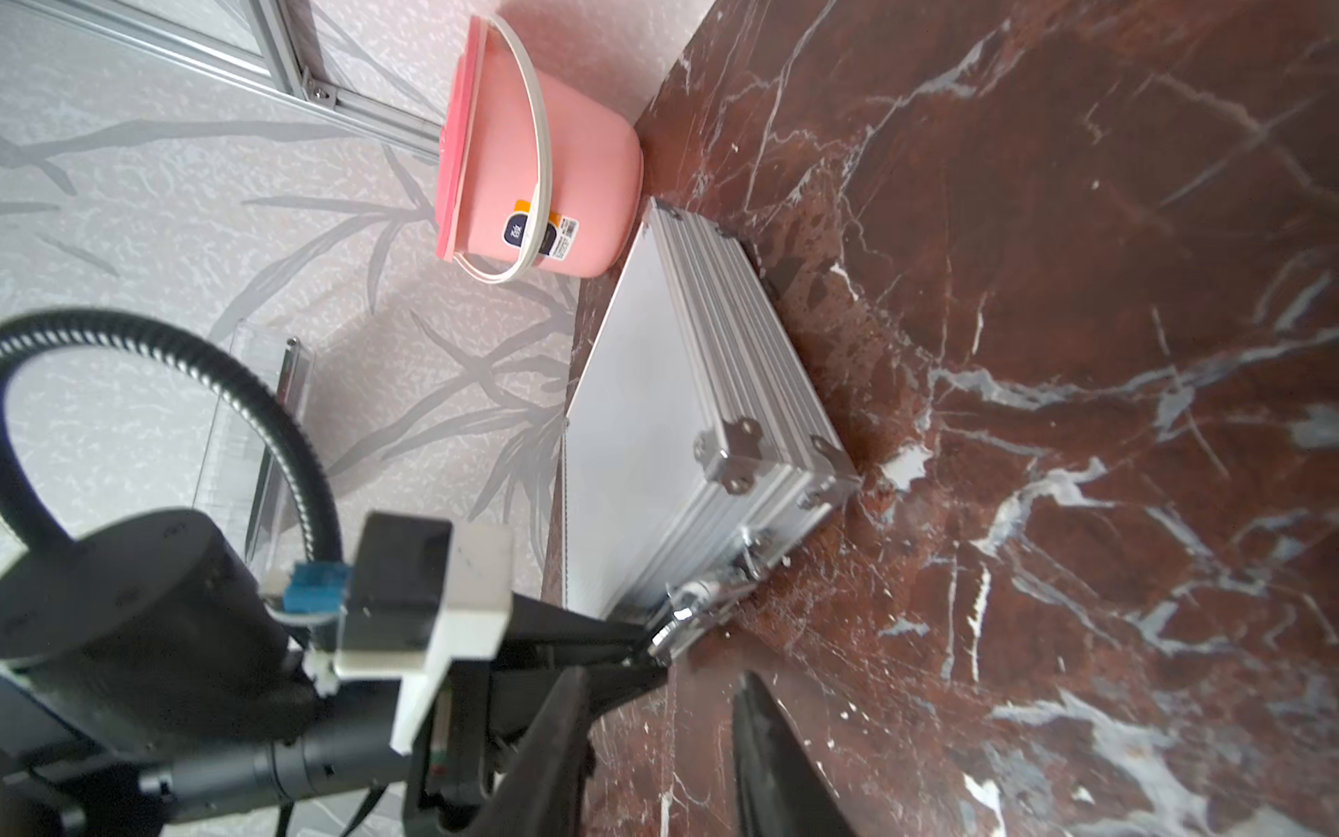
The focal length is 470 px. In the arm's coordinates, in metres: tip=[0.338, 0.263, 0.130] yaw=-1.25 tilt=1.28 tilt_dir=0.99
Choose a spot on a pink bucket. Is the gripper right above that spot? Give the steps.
Pink bucket: at (541, 155)
Where the gripper would land: (1014, 670)
Error right in the image: about -0.229 m
Error up in the image: about 0.377 m
Image right, in the arm's axes = (cos(yaw), sin(yaw)) = (cos(-1.25), sin(-1.25)) = (0.315, -0.949)
Image up, in the arm's axes = (-sin(yaw), cos(yaw)) = (0.949, 0.315)
Move = error right * image right + error up * image up = -0.229 * (0.315, -0.949) + 0.377 * (0.949, 0.315) = (0.286, 0.336) m
New position = tip + move = (0.338, 0.263) + (0.286, 0.336) = (0.624, 0.599) m
Distance to move = sqrt(0.286^2 + 0.336^2) = 0.441 m
Lined up (within 0.02 m)? 0.441 >= 0.02, so no
